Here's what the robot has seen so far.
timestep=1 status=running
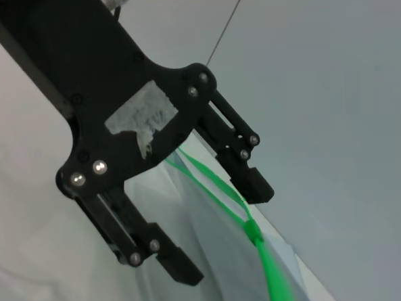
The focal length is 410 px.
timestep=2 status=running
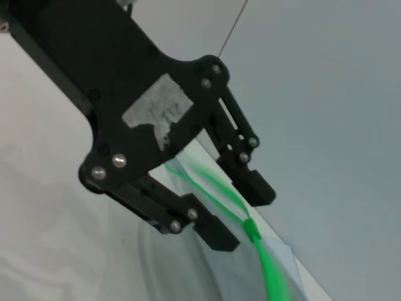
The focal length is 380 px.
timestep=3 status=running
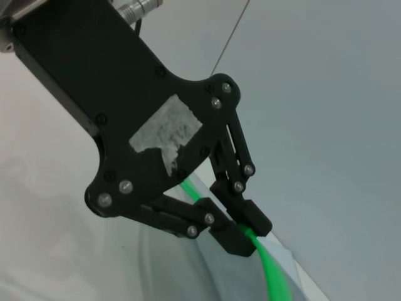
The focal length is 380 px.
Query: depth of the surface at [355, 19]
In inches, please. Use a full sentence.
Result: The surface at [355, 19] sits 16 inches from the camera.
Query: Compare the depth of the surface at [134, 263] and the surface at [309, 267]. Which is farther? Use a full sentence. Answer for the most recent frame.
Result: Out of the surface at [134, 263] and the surface at [309, 267], the one further from the camera is the surface at [309, 267].
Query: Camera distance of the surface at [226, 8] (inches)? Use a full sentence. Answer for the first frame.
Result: Along the camera's viewing axis, the surface at [226, 8] is 22 inches out.
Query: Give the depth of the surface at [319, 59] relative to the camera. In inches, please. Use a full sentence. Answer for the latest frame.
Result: The surface at [319, 59] has a depth from the camera of 18 inches.
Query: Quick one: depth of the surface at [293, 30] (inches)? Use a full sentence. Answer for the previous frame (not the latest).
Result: The camera is separated from the surface at [293, 30] by 19 inches.
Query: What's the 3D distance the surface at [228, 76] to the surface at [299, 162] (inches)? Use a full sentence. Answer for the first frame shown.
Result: A straight line from the surface at [228, 76] to the surface at [299, 162] would be 6 inches long.
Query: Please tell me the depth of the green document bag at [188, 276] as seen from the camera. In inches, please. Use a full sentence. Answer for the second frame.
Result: The distance from the camera to the green document bag at [188, 276] is 14 inches.
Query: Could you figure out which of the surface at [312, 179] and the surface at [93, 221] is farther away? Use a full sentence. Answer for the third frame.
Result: Of the surface at [312, 179] and the surface at [93, 221], the one farther from the camera is the surface at [312, 179].
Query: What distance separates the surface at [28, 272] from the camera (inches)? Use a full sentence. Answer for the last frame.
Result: The range from the camera to the surface at [28, 272] is 11 inches.
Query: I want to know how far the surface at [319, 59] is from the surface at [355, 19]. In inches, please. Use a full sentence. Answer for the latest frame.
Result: The straight-line distance between the surface at [319, 59] and the surface at [355, 19] is 2 inches.
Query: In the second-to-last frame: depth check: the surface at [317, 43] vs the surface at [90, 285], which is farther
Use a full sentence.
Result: Of the surface at [317, 43] and the surface at [90, 285], the more remote from the camera is the surface at [317, 43].
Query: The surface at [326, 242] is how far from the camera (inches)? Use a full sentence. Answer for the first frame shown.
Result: The picture puts the surface at [326, 242] at a depth of 18 inches.
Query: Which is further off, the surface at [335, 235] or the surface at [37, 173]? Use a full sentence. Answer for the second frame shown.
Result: Given the surface at [335, 235] and the surface at [37, 173], the farther one from the lens is the surface at [335, 235].
